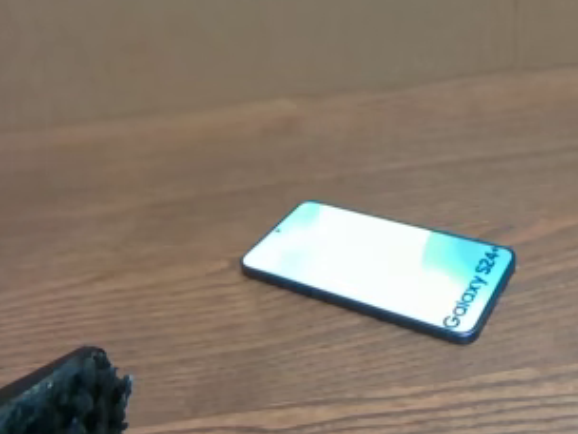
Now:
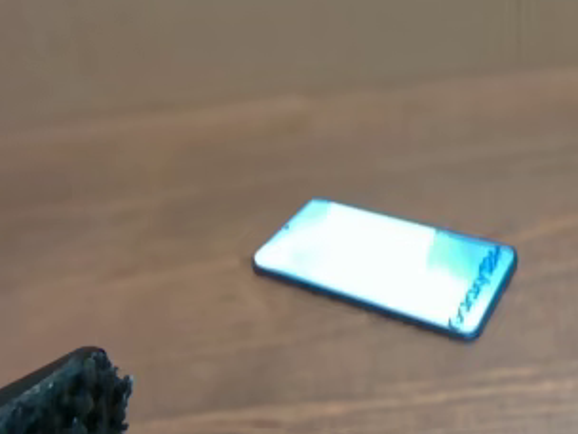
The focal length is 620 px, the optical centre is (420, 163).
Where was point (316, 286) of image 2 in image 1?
[306, 287]
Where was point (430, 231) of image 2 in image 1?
[425, 232]
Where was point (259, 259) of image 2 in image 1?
[248, 261]
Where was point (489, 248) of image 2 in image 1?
[486, 249]
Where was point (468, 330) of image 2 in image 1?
[464, 332]
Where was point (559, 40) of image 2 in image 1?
[557, 42]
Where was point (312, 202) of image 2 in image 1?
[304, 204]
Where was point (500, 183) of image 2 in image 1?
[497, 183]
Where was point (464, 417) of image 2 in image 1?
[460, 422]
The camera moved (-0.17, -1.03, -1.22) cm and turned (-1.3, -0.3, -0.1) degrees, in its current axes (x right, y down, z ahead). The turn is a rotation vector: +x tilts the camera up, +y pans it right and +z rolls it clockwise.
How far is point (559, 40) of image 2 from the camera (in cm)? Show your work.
Match in image 1: (557, 42)
Lens distortion: small
Without the rotation = (557, 42) rotated by (1.3, 0.3, 0.1) degrees = (561, 27)
Disparity in y = 27 − 40 = -13 px
Pixels from centre = 27 − 163 = -136 px
Depth = (focal length × move down − pixels from centre × move ahead) ÷ disparity = (620 × (-1.03) − (-136) × (-1.22)) ÷ (-13) = (-638.6 − 165.92) ÷ (-13) = -804.52 ÷ (-13) = 61.9 cm
